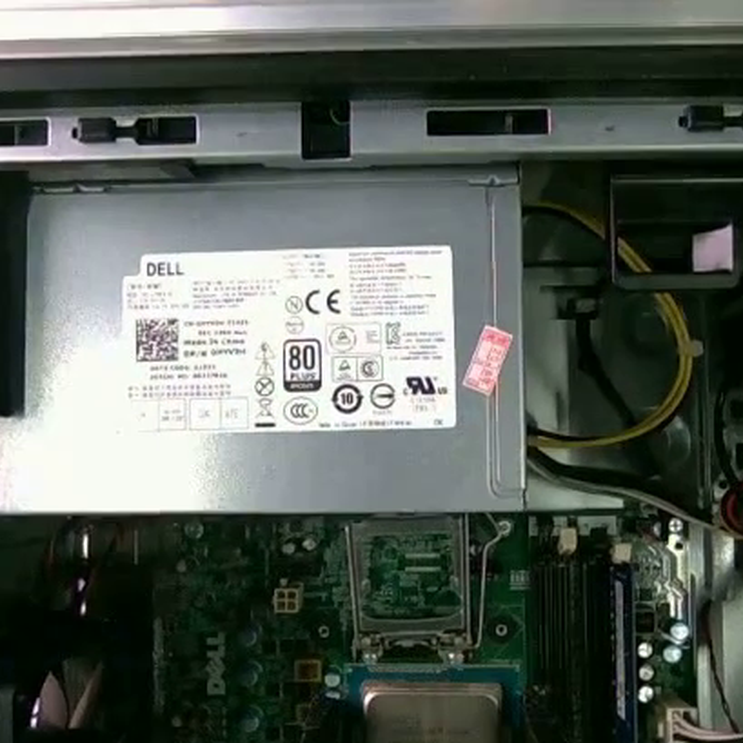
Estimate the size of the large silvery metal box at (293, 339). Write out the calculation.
Physical size: about 11.6 cm
Opposite edges: (25, 341), (519, 339)
Size in pixels = sqrt((519 - 25)^2 + (341 - 339)^2) = 494 px
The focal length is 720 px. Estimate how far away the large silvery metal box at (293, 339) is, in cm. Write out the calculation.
Depth = focal length * physical size / size in pixels = 720 * 11.6 / 494 = 16.9 cm
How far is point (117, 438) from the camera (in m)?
0.17
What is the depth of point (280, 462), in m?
0.17
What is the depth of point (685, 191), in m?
0.17
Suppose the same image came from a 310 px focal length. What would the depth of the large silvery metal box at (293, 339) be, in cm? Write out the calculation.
Depth = focal length * physical size / size in pixels = 310 * 11.6 / 494 = 7.3 cm
